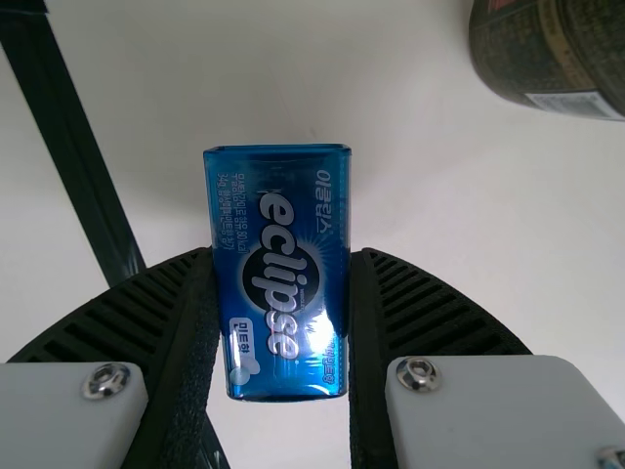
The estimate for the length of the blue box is 0.072 m.
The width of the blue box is 0.036 m.
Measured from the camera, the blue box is 0.099 m away.
